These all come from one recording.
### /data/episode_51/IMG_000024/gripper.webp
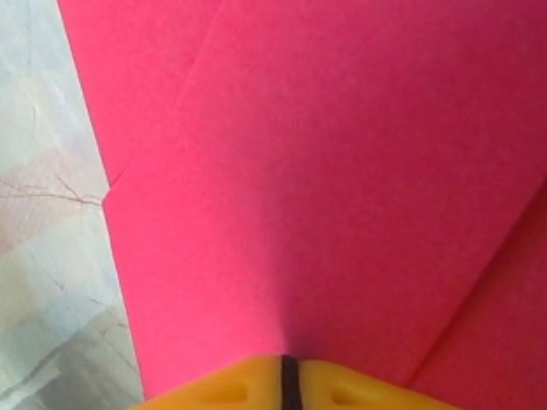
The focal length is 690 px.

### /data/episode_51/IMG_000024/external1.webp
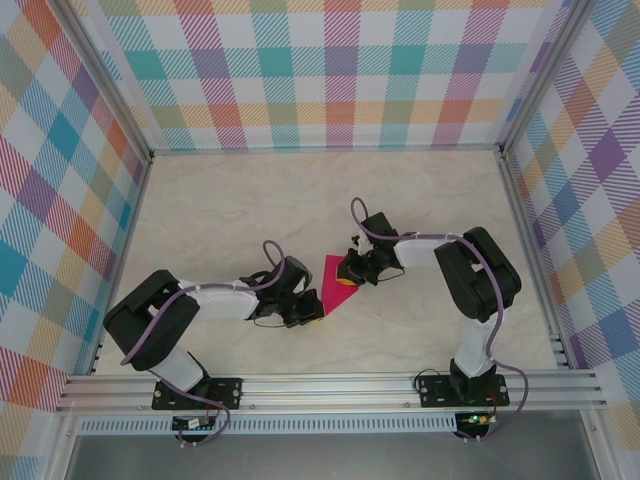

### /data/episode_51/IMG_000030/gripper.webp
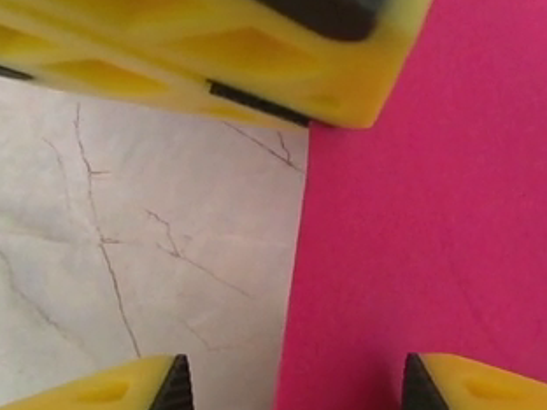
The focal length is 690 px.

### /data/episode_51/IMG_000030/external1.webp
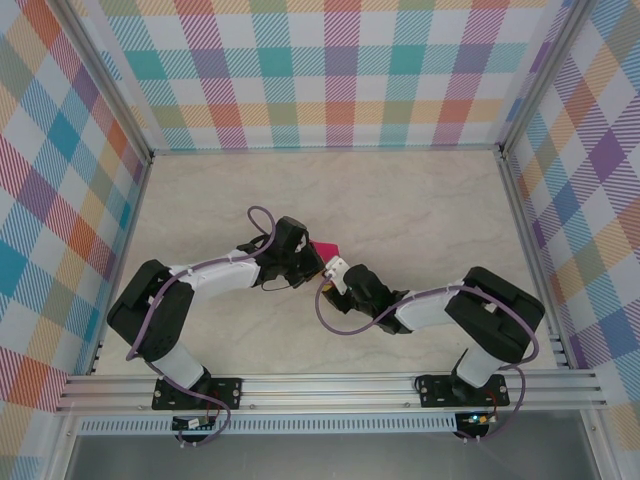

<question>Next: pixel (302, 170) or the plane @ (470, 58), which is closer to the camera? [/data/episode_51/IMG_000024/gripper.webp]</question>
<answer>the plane @ (470, 58)</answer>
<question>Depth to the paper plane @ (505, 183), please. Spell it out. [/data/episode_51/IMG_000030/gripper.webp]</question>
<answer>thirteen centimetres</answer>
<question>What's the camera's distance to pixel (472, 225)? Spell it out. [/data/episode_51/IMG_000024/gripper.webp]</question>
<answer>six centimetres</answer>
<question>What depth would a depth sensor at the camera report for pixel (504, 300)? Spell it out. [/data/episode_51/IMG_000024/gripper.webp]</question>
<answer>six centimetres</answer>
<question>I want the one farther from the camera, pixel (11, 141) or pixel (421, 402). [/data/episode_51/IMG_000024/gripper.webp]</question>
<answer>pixel (11, 141)</answer>
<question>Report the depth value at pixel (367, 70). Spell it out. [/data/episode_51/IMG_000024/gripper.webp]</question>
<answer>six centimetres</answer>
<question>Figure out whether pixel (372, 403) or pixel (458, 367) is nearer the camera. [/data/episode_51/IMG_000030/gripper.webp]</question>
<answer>pixel (458, 367)</answer>
